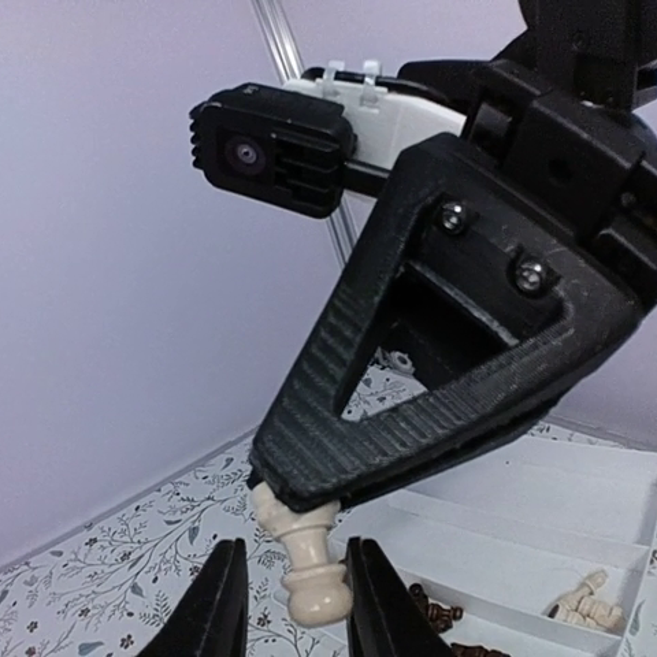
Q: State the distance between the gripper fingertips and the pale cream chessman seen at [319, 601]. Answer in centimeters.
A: 2.5 cm.
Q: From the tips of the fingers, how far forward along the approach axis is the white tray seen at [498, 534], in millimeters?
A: 178 mm.
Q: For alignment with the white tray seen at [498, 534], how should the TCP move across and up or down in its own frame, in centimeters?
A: 17.7 cm right, 23.4 cm down.
